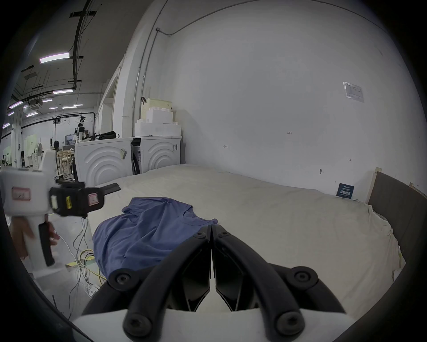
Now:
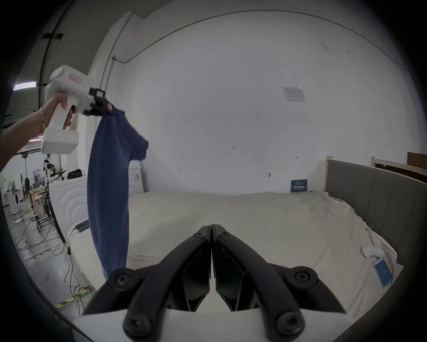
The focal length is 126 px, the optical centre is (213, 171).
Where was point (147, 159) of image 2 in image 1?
[189, 131]
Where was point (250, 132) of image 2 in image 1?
[309, 120]
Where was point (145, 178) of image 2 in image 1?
[184, 150]
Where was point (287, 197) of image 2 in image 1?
[335, 201]
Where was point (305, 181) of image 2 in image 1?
[352, 188]
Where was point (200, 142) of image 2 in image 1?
[253, 120]
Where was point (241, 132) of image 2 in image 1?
[300, 118]
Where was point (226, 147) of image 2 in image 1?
[281, 131]
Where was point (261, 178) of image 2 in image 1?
[311, 173]
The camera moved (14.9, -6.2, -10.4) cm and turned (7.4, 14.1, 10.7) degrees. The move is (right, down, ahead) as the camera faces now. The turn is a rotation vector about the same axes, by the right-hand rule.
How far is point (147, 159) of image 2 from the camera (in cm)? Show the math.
Match in image 1: (189, 131)
Lens distortion: too large to triangulate
Estimated depth ≈ 163.0 cm
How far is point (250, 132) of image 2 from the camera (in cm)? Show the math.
Match in image 1: (309, 120)
Lens distortion: too large to triangulate
Estimated depth ≈ 114.9 cm
